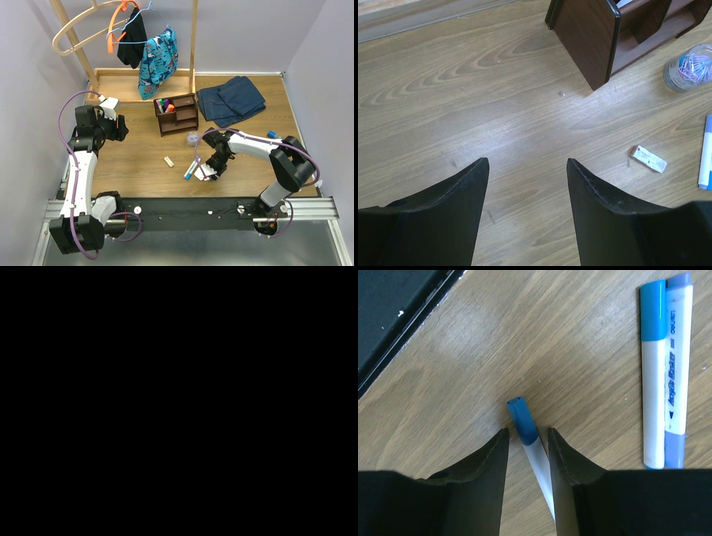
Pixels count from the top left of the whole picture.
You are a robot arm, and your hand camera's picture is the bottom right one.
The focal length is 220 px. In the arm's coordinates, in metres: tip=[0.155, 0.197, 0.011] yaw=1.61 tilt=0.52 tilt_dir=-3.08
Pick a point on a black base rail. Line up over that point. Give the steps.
Black base rail: pixel (391, 309)
Where the gripper would land: (527, 432)
Offset right in the picture ≈ -0.079 m
Offset up in the picture ≈ 0.079 m
Picture right, in the arm's axes = (cos(yaw), sin(yaw)) = (cos(1.61), sin(1.61)) = (-0.039, 0.999)
Picture up, in the arm's axes = (-sin(yaw), cos(yaw)) = (-0.999, -0.039)
Move = offset right × picture right + offset up × picture up = -0.079 × (-0.039, 0.999) + 0.079 × (-0.999, -0.039) = (-0.076, -0.082) m
Goal = tip + move = (0.155, 0.197) + (-0.076, -0.082) = (0.079, 0.115) m
Length of the move = √((-0.076)² + (-0.082)²) = 0.112 m
Lined up to begin with (within 0.02 m)? 0.112 ≥ 0.02, so no
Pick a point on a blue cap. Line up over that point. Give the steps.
Blue cap: pixel (523, 419)
Where the gripper would land: (527, 432)
Offset right in the picture ≈ -0.002 m
Offset up in the picture ≈ 0.012 m
Picture right, in the arm's axes = (cos(yaw), sin(yaw)) = (cos(1.61), sin(1.61)) = (-0.039, 0.999)
Picture up, in the arm's axes = (-sin(yaw), cos(yaw)) = (-0.999, -0.039)
Move = offset right × picture right + offset up × picture up = -0.002 × (-0.039, 0.999) + 0.012 × (-0.999, -0.039) = (-0.012, -0.002) m
Goal = tip + move = (0.155, 0.197) + (-0.012, -0.002) = (0.143, 0.195) m
Length of the move = √((-0.012)² + (-0.002)²) = 0.012 m
Lined up to begin with (within 0.02 m)? 0.012 < 0.02, so yes
